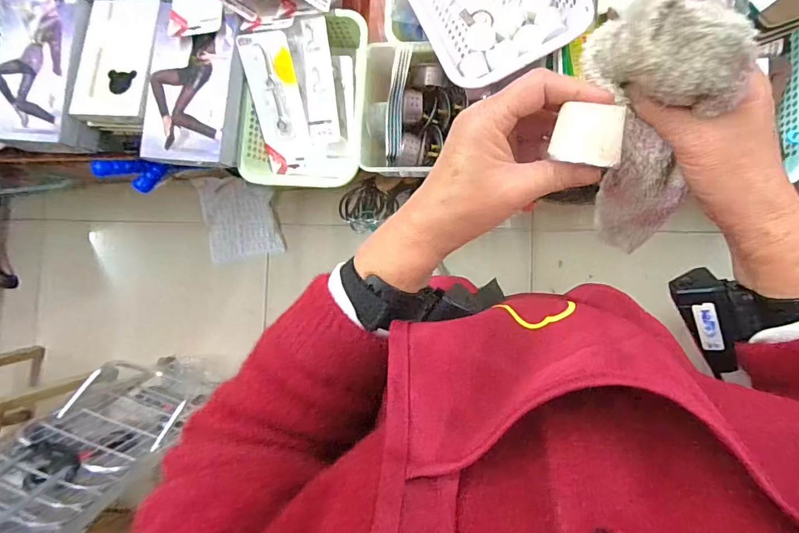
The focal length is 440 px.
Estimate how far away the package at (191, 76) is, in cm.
75.0
